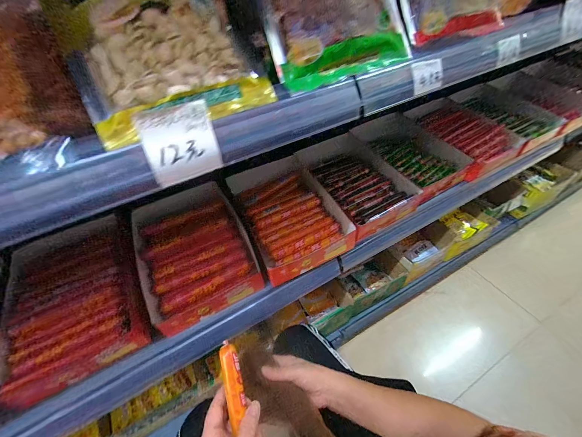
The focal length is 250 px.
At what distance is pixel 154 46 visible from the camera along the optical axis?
22.2cm

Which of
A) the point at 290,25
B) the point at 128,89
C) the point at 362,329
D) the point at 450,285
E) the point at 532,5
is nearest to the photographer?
the point at 128,89

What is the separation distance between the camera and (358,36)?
27.4 cm

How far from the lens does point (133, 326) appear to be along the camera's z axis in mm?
437

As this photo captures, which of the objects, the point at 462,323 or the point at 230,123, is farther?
the point at 462,323

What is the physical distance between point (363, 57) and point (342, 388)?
475 mm

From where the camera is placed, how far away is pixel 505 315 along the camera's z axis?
40.96 inches

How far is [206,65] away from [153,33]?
53 mm

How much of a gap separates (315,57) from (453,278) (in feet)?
3.876

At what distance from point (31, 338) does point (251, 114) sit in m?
0.492

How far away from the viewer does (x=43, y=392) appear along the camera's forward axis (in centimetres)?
38.6

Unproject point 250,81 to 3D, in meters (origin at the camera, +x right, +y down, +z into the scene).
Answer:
(-0.041, -0.137, 0.246)

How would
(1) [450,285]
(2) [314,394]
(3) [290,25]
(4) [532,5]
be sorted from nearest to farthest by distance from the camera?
(3) [290,25] < (2) [314,394] < (4) [532,5] < (1) [450,285]

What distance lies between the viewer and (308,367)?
420mm

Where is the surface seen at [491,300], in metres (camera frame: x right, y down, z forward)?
(0.854, 0.347, 1.044)

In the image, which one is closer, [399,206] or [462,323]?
[399,206]

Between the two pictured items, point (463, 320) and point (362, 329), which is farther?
point (463, 320)

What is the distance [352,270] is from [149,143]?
781 millimetres

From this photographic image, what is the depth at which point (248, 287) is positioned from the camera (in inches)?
19.44

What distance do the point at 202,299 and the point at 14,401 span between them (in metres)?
0.299

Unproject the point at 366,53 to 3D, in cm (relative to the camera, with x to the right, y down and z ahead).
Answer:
(8.7, -19.0, 28.2)

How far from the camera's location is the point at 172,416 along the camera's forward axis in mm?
594

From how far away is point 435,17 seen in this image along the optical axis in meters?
0.320
